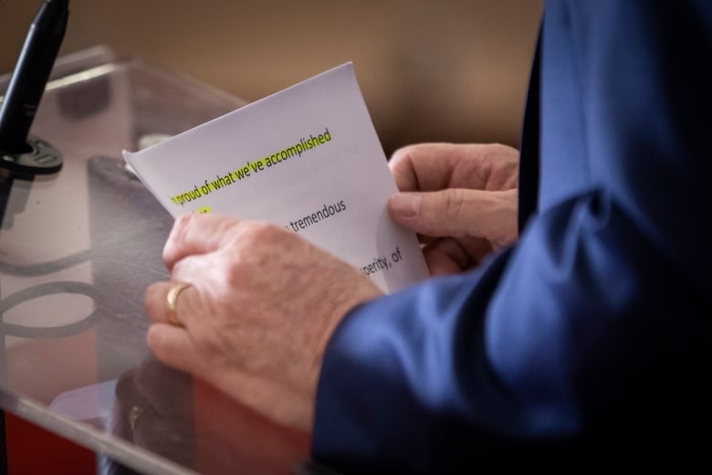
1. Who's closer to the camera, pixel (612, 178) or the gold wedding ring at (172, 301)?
Looks like pixel (612, 178).
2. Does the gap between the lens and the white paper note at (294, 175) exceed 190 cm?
no
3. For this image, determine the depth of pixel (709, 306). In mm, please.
The depth is 601 mm.
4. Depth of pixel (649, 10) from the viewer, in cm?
About 59.6 cm.
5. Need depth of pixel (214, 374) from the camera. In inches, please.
Looks like 27.2 in.
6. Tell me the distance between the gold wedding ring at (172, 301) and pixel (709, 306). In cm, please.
I'd say 26.1 cm.
